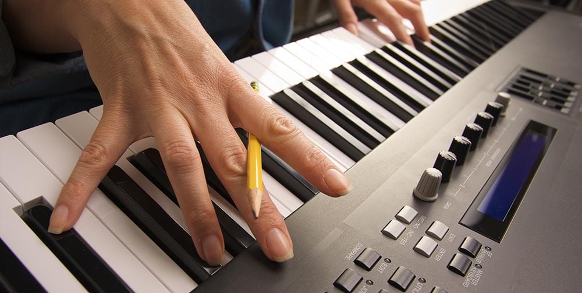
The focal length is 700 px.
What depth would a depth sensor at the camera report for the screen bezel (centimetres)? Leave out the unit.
43
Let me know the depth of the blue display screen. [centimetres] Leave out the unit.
47
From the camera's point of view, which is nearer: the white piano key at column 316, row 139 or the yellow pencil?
yellow pencil
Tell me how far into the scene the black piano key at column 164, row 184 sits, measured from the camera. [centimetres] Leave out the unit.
40
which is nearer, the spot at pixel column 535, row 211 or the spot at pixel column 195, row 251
spot at pixel column 195, row 251
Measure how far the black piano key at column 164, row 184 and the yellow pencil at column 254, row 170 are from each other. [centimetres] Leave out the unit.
6
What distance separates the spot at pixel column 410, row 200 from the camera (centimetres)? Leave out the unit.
43
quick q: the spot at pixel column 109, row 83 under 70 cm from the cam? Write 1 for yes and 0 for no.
1
